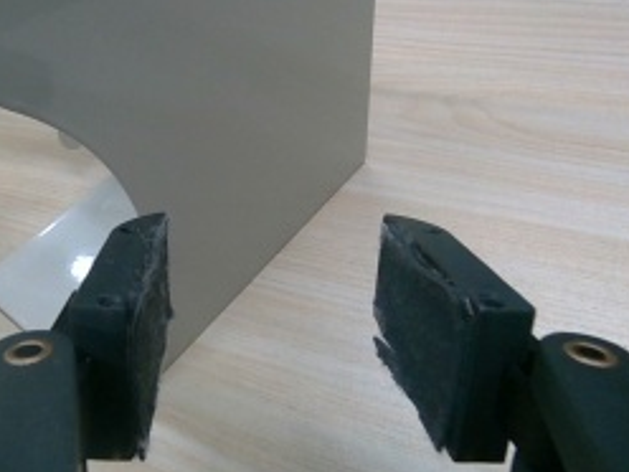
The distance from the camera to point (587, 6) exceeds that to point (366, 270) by 118 millimetres.
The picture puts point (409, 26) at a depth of 306 millimetres.
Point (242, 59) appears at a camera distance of 130 millimetres.
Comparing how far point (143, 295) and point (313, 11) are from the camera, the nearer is point (143, 295).
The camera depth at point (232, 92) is 133 millimetres.
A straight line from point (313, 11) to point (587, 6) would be 218 millimetres long.
